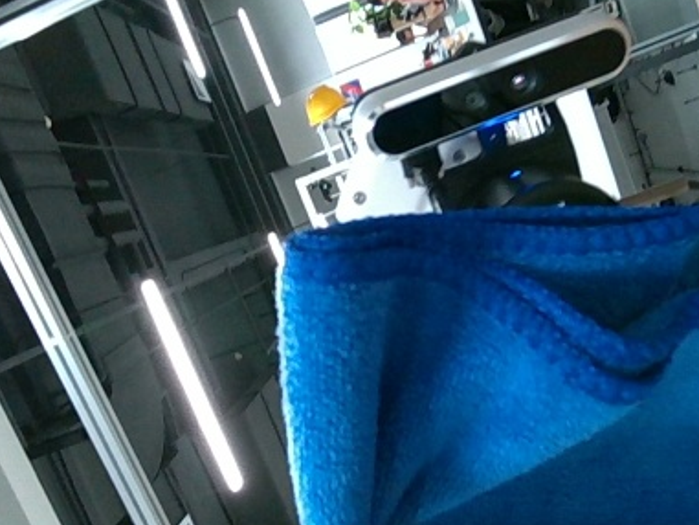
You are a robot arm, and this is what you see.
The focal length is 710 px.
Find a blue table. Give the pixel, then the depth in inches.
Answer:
blue table not found
